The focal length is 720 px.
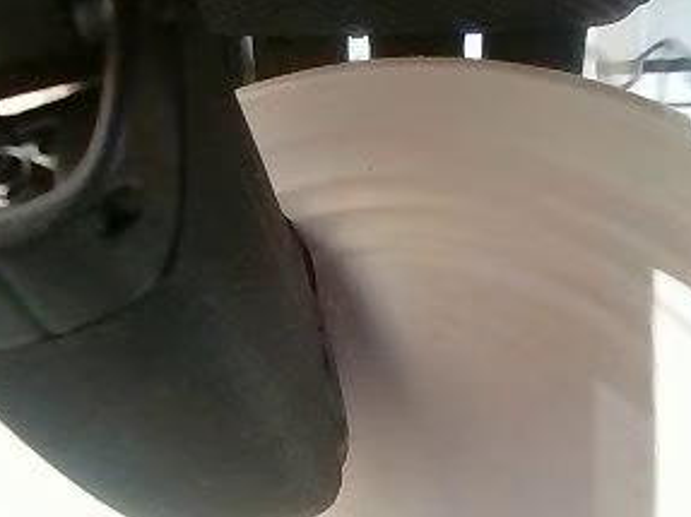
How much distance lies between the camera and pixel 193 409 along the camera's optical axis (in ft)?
0.228

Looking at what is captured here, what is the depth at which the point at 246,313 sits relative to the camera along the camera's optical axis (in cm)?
6.6

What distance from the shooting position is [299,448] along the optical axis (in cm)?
8.6

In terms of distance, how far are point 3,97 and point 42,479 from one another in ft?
0.382

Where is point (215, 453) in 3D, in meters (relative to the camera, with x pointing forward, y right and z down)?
(0.076, -0.014, 0.021)

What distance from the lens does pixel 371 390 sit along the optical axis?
0.393 feet

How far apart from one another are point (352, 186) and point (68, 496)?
8.9cm

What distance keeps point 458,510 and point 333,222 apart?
1.97 inches

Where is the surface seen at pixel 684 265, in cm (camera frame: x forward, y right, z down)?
(9.4, 4.4, 0.1)

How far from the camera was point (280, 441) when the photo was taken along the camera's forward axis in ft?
0.268

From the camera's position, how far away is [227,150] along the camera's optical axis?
0.061 metres

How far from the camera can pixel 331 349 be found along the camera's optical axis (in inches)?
4.38

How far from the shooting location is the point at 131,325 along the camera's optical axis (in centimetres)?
5.8

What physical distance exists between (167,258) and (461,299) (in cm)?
6.5

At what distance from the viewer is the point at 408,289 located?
0.115 m

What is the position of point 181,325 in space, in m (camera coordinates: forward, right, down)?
(0.061, -0.014, 0.006)

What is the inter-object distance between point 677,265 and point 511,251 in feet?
0.074
